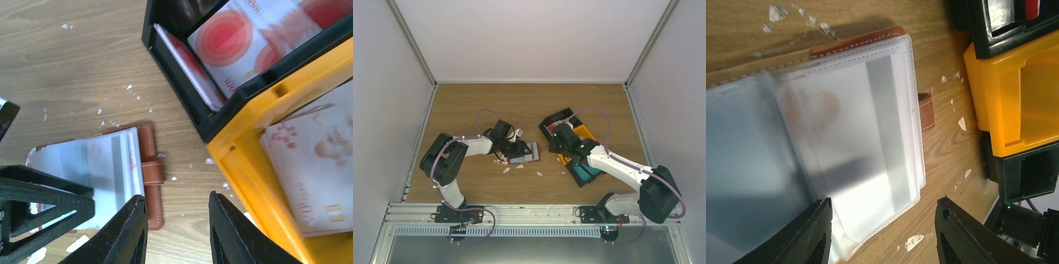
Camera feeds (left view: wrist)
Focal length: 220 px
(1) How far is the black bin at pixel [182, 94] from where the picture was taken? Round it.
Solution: That's 18 centimeters.
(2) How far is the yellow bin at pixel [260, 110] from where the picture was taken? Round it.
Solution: That's 12 centimeters.
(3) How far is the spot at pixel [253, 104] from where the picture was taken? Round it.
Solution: That's 12 centimeters.
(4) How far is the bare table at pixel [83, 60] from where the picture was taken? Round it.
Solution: That's 27 centimeters.
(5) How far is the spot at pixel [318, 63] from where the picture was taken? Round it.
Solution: That's 11 centimeters.
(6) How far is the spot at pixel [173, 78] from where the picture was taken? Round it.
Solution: That's 19 centimeters.
